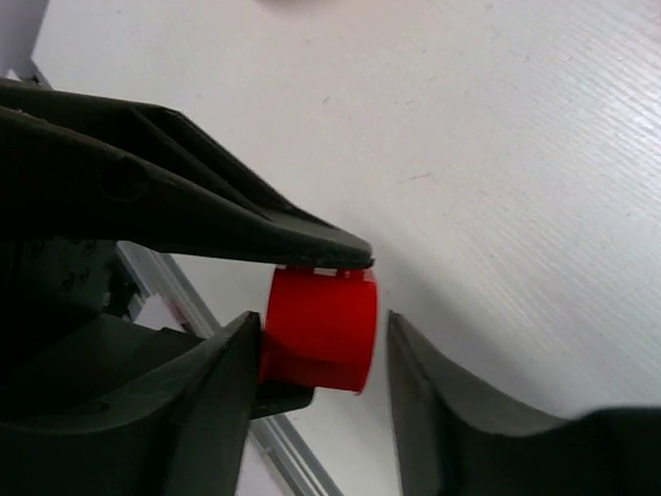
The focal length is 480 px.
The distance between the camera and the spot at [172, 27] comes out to 46cm.
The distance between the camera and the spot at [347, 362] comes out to 14cm.
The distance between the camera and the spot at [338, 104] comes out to 34cm.
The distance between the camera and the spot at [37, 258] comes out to 12cm.
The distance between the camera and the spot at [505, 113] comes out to 27cm.
